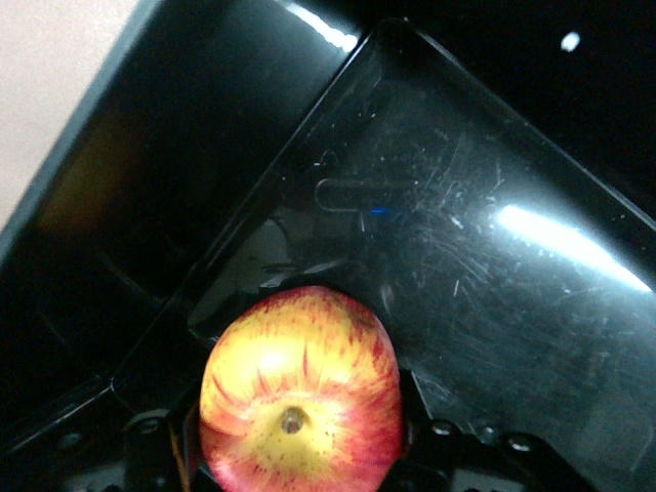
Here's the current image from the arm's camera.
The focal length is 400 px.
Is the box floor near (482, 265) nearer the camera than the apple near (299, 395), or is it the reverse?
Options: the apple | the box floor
the apple
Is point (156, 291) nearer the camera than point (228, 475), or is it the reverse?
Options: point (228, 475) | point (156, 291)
point (228, 475)
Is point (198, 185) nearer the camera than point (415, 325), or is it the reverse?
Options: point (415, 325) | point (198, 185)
point (198, 185)
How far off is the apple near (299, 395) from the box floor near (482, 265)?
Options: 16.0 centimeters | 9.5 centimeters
9.5 centimeters
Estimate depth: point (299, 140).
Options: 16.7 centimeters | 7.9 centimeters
16.7 centimeters
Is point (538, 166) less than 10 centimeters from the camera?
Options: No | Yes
No
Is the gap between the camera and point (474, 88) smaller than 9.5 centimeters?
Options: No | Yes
No
